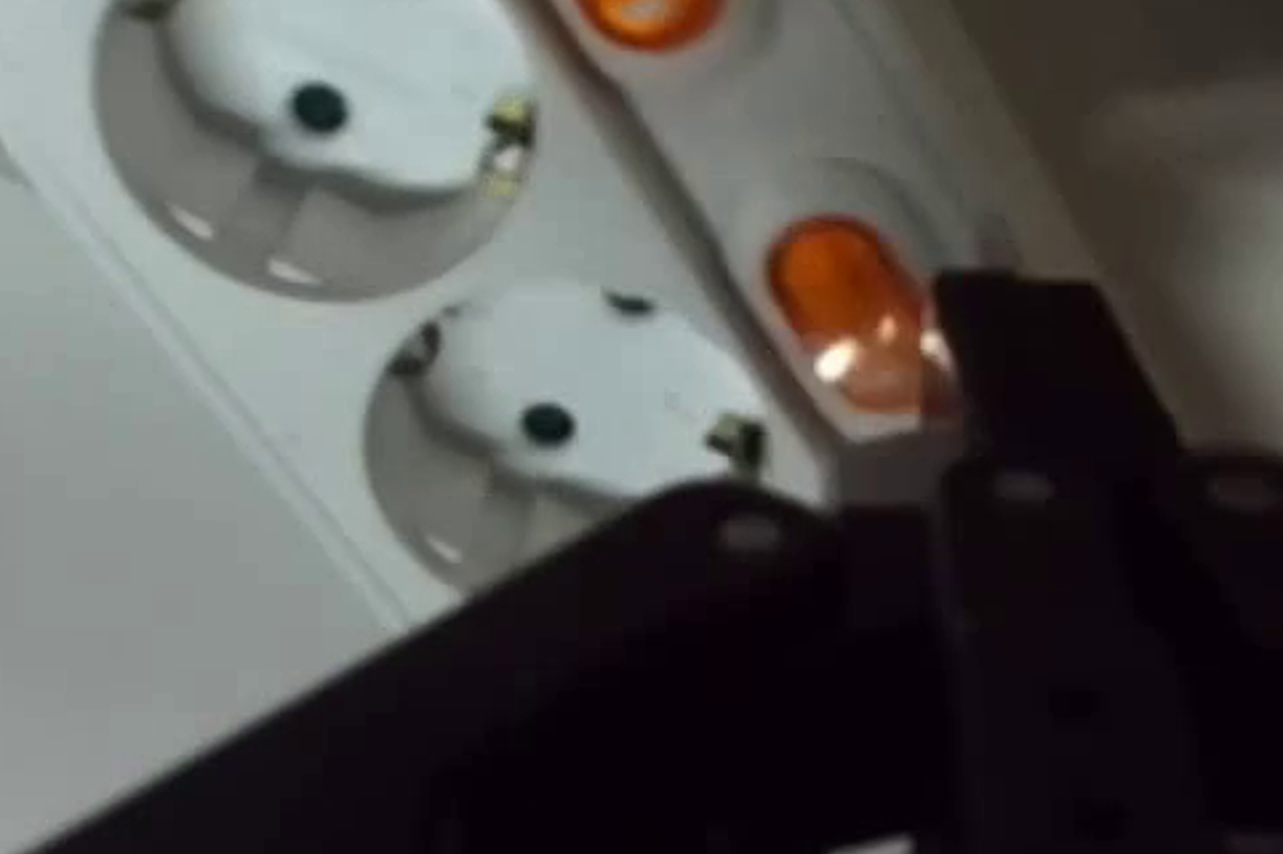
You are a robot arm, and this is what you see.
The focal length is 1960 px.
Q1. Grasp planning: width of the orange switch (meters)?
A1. 0.012 m.

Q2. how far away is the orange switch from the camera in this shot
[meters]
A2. 0.174 m.

